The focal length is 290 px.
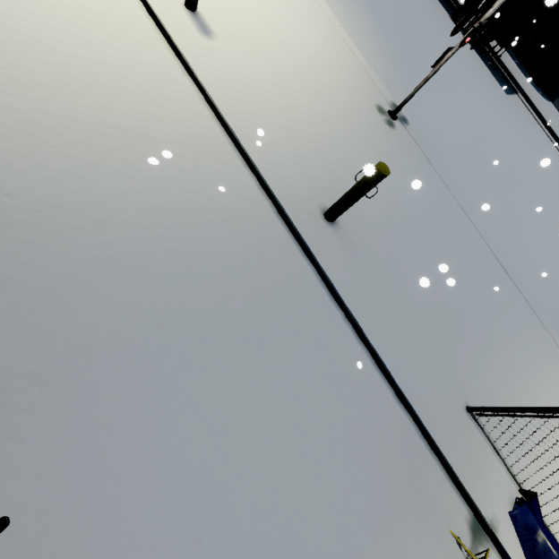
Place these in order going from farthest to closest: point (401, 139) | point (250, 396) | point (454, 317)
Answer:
point (401, 139) > point (454, 317) > point (250, 396)

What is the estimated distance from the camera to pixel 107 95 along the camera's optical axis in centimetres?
367

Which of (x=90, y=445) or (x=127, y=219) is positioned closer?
(x=90, y=445)

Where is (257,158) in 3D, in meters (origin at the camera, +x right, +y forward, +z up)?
(-0.33, 4.31, 1.83)

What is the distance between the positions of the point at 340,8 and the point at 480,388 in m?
10.9

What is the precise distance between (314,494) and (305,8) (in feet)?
31.8

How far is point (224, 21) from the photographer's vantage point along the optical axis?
518 cm

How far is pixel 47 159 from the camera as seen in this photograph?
120 inches

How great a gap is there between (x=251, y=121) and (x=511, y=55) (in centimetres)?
2431

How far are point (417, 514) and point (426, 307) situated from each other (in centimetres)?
291

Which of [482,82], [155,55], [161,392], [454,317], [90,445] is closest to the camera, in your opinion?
[90,445]

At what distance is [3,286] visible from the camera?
8.19 feet

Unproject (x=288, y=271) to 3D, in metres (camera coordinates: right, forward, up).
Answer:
(0.13, 4.01, 0.11)

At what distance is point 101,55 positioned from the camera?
3.85 metres

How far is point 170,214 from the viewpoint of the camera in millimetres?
3487

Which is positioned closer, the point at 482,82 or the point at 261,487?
the point at 261,487

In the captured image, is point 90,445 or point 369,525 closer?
point 90,445

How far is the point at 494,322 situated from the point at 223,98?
6.52 m

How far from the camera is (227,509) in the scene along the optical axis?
8.78ft

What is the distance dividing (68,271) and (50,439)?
57.0 inches

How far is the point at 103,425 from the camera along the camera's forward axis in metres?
2.47

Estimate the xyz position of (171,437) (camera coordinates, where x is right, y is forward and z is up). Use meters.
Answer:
(-1.01, 2.67, -1.48)

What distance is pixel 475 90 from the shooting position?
12.4 m
